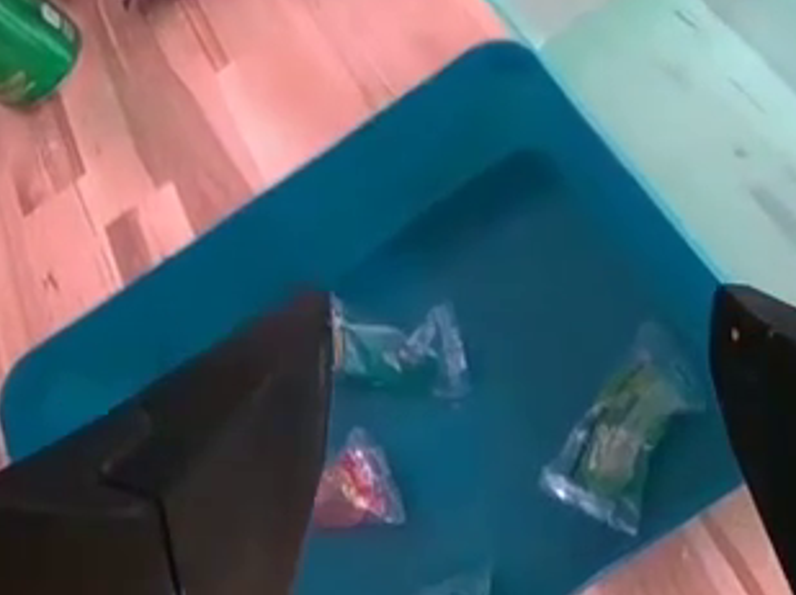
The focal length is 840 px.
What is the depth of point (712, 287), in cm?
27.2
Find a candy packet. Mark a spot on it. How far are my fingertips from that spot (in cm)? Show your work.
Where the fingertips would meet: at (534, 320), depth ≈ 10.9 cm
Candy packet: at (596, 475), depth ≈ 30.1 cm
Forward = object depth - fingertip depth = 30.1 - 10.9 = 19.2 cm
Right of the fingertips ≈ 4.1 cm
Down from the fingertips ≈ 8.9 cm
Straight-line distance = √(forward² + right² + down²) = √(19.2² + 4.1² + 8.9²) = 21.6 cm
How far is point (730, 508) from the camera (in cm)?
29.5
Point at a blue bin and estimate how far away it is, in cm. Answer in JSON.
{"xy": [475, 207], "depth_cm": 37.7}
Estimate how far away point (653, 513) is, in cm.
29.9
